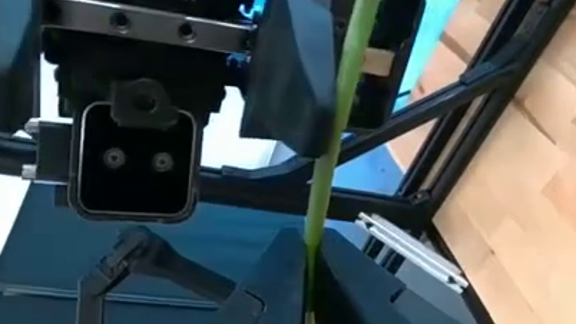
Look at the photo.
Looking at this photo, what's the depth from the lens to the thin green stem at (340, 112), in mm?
89 mm
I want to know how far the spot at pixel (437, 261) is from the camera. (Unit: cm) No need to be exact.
58 cm
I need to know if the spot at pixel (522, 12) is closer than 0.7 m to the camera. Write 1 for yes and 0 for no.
1
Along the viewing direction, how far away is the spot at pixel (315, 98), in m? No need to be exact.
0.09 m
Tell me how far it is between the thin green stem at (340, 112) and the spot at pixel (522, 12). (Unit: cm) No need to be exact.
53 cm
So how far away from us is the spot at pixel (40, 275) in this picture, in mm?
2116 mm
